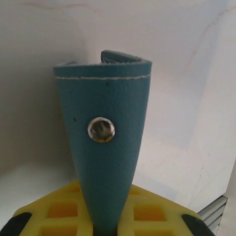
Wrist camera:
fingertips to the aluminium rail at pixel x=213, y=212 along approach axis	222 millimetres
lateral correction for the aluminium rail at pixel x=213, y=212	Right
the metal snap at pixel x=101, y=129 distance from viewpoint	52 millimetres
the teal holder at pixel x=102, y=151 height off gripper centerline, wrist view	41 millimetres up
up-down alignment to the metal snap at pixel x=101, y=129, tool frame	47 millimetres up
